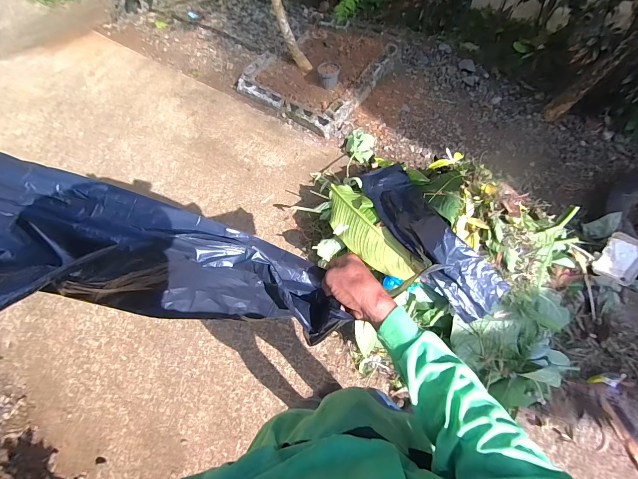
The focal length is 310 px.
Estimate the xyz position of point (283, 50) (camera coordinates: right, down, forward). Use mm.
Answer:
(-263, -1400, 2284)

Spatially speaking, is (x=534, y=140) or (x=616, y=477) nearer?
(x=616, y=477)

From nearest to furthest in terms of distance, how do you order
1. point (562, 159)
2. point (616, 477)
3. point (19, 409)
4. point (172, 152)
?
point (616, 477) < point (19, 409) < point (562, 159) < point (172, 152)

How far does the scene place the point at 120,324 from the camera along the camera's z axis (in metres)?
1.520

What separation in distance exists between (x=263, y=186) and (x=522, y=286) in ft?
4.427

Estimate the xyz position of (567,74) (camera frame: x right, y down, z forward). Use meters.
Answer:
(1.573, -1.044, 1.955)

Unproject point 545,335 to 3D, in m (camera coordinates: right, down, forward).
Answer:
(0.852, 0.360, 1.161)

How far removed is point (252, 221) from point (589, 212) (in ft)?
5.552

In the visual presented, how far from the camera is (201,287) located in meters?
0.484

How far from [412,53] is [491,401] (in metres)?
2.564

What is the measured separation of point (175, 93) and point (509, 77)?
2421 mm

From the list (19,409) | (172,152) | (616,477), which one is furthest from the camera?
(172,152)

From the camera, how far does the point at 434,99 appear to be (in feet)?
6.866

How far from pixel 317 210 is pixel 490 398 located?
4.001ft

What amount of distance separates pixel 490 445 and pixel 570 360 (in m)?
1.240

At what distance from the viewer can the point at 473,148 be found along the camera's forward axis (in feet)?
5.999

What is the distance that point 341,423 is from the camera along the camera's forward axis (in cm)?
43.6

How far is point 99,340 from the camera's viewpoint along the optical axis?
1489 millimetres

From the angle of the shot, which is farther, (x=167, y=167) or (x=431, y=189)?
(x=167, y=167)

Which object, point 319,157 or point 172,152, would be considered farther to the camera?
point 172,152

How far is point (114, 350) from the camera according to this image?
1466mm

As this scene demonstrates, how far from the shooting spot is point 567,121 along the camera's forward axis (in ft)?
6.313

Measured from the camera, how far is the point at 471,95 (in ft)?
6.958
